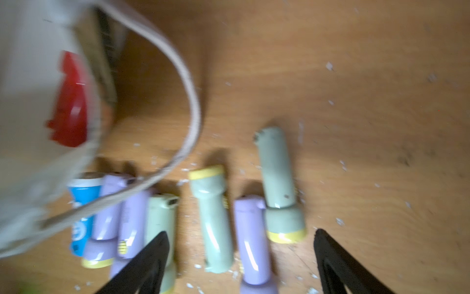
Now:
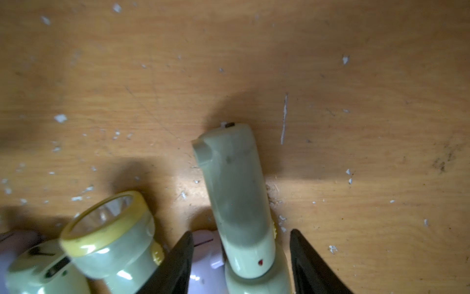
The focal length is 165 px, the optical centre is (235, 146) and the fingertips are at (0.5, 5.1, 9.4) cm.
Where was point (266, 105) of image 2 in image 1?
[290, 123]
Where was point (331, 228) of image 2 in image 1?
[336, 203]
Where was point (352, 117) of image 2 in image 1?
[339, 130]
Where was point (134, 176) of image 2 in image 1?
[218, 158]
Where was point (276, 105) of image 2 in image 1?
[295, 123]
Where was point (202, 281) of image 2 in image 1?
[251, 211]
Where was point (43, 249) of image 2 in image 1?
[163, 194]
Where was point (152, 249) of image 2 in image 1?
[224, 196]
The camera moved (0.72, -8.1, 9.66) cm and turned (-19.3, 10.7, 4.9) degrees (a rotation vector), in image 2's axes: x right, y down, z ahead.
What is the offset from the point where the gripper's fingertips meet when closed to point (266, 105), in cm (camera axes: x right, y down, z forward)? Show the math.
Match in image 1: (290, 123)
Lens distortion: small
Corrected for the turn = (290, 123) rotated by (19.3, -10.7, -4.9) degrees = (257, 60)
Disparity in y = 60 - 105 = -45 px
Pixels from centre = 60 - 146 = -86 px
Depth = (focal length * move down - pixels from centre * move ahead) / disparity = (165 * (-8.1) - (-86) * 9.66) / (-45) = (-1336.5 - (-830.76)) / (-45) = -505.74 / (-45) = 11.2 cm
Right of the camera ~ 2.1 cm
Down from the camera ~ -2.6 cm
Offset = (right, down, depth) - fingertips = (2.1, -2.6, 11.2) - (0.5, 5.1, 9.4) = (1.6, -7.7, 1.8) cm
Between the fingers? no
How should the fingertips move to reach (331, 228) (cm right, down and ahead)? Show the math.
Match in image 1: (336, 203)
Lens distortion: small
Corrected for the turn = (336, 203) rotated by (19.3, -10.7, -4.9) degrees = (296, 137)
Disparity in y = 137 - 228 = -91 px
Pixels from centre = 137 - 146 = -9 px
Depth = (focal length * move down - pixels from centre * move ahead) / disparity = (165 * (-8.1) - (-9) * 9.66) / (-91) = (-1336.5 - (-86.94)) / (-91) = -1249.56 / (-91) = 13.7 cm
Right of the camera ~ 8.0 cm
Down from the camera ~ 6.4 cm
Offset = (right, down, depth) - fingertips = (8.0, 6.4, 13.7) - (0.5, 5.1, 9.4) = (7.5, 1.3, 4.3) cm
Between the fingers? no
